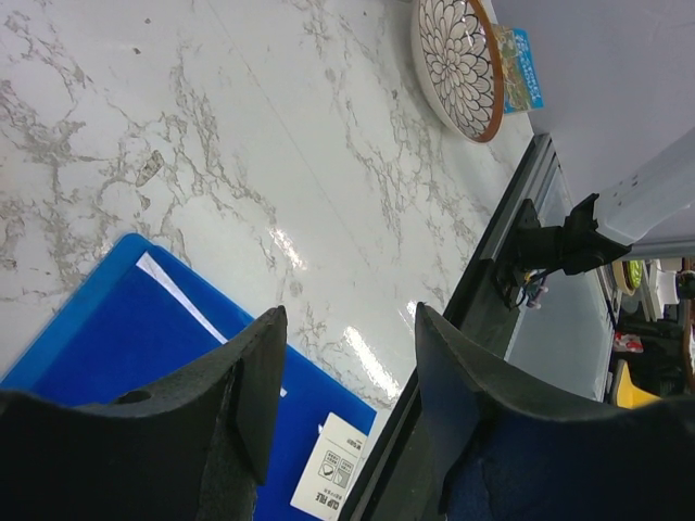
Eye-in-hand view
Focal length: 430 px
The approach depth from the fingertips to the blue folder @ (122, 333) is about thirty-nine millimetres.
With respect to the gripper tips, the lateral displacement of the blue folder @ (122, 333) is one hundred twenty-eight millimetres left.
